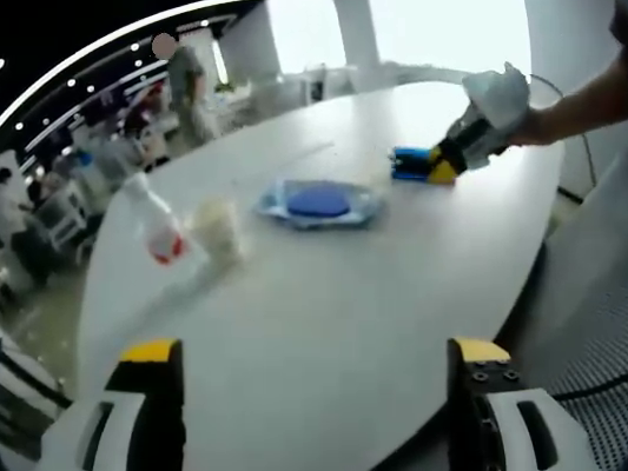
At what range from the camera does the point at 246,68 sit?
439.7 centimetres

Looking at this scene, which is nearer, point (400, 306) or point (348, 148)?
point (400, 306)

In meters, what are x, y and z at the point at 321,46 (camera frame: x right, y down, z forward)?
(0.109, -2.710, 2.839)

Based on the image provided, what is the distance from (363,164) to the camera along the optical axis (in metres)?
0.539

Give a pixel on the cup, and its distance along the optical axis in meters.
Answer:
(220, 230), 0.317 meters

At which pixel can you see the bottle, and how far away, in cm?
(160, 230), 26.1 cm

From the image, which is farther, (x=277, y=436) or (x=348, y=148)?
(x=348, y=148)

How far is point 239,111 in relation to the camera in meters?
2.846

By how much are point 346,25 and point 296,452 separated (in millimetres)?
3503

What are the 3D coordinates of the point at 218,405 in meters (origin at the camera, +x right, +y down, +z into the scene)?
(-0.095, 0.170, 0.195)

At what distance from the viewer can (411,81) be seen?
214.7cm

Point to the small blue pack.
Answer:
[409, 163]

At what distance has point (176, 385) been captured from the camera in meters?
0.067

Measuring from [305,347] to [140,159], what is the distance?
8.180 ft

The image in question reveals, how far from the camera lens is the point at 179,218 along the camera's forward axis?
0.505m

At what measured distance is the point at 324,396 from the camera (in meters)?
0.195

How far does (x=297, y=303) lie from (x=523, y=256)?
1.047 ft

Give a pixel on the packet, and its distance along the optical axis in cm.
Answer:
(321, 203), 41.6 cm

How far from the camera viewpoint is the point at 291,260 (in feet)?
1.120

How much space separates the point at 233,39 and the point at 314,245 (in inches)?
236.44

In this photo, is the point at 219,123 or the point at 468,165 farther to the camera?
the point at 219,123
